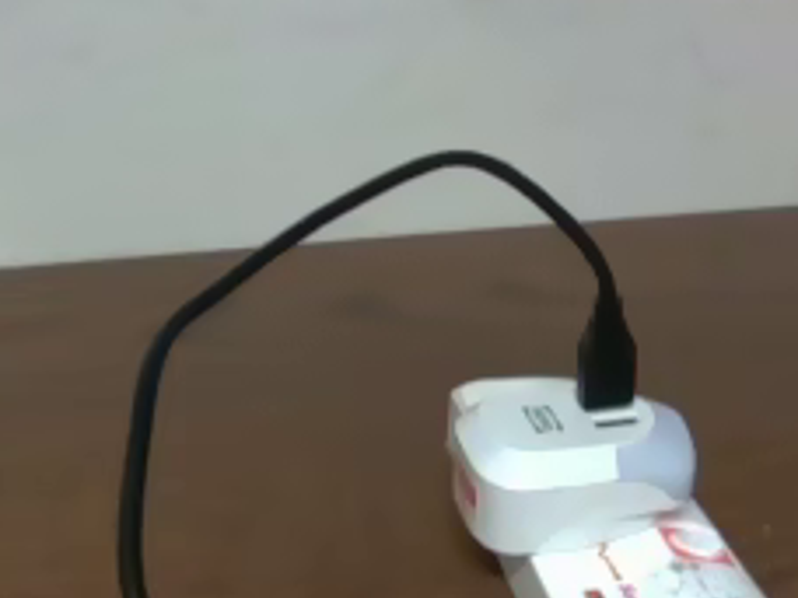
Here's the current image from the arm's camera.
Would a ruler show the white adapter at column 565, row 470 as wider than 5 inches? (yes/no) no
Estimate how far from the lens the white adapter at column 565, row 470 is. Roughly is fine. about 34 centimetres
